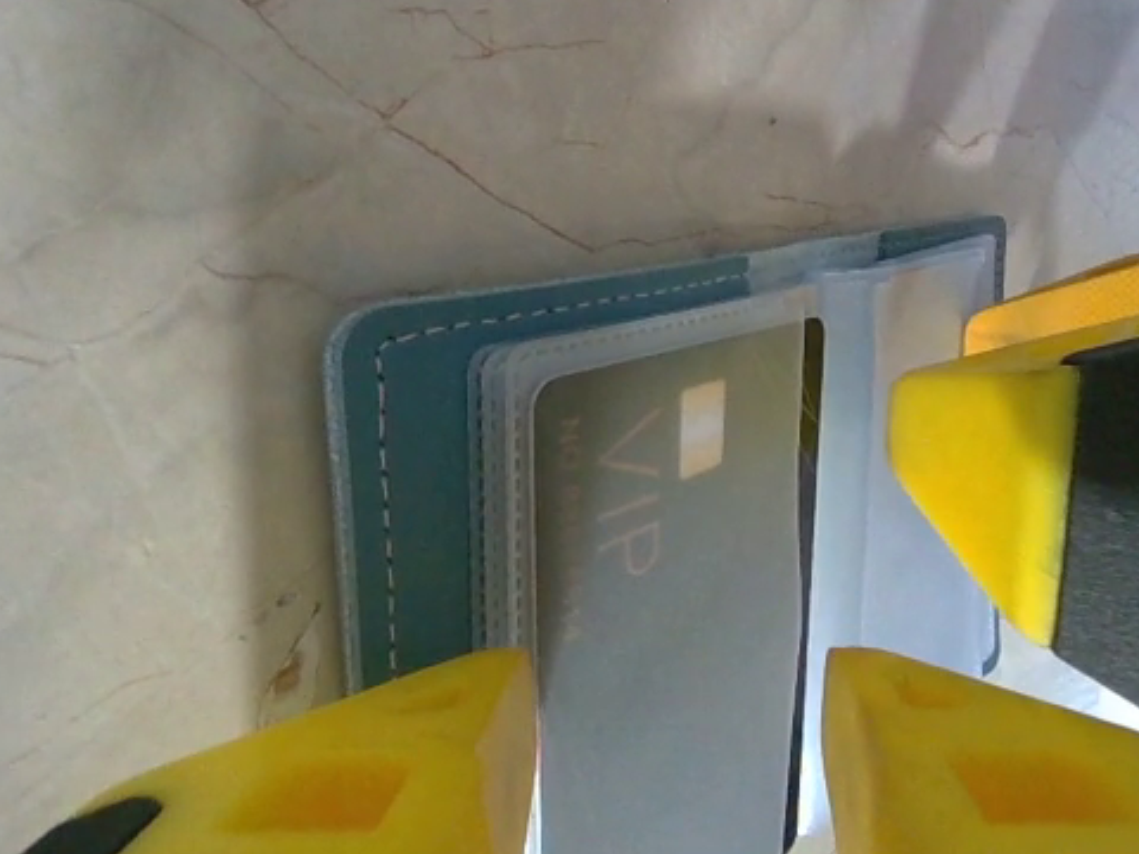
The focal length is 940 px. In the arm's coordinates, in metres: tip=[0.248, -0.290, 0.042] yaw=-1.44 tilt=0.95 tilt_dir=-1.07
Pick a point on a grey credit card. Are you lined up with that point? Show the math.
Grey credit card: pixel (672, 561)
Spot straight below the gripper: (581, 662)
Gap right in the picture ~ 0.015 m
Gap up in the picture ~ 0.007 m
Picture right, in the arm's axes = (cos(yaw), sin(yaw)) = (cos(-1.44), sin(-1.44)) = (0.130, -0.991)
Picture up, in the arm's axes = (-sin(yaw), cos(yaw)) = (0.991, 0.130)
Move = gap right * picture right + gap up * picture up = 0.015 * (0.130, -0.991) + 0.007 * (0.991, 0.130) = (0.009, -0.014) m
New position = tip + move = (0.248, -0.290) + (0.009, -0.014) = (0.257, -0.304) m
Length of the move = sqrt(0.009**2 + (-0.014)**2) = 0.017 m
Lined up (within 0.02 m)? 0.017 < 0.02, so yes
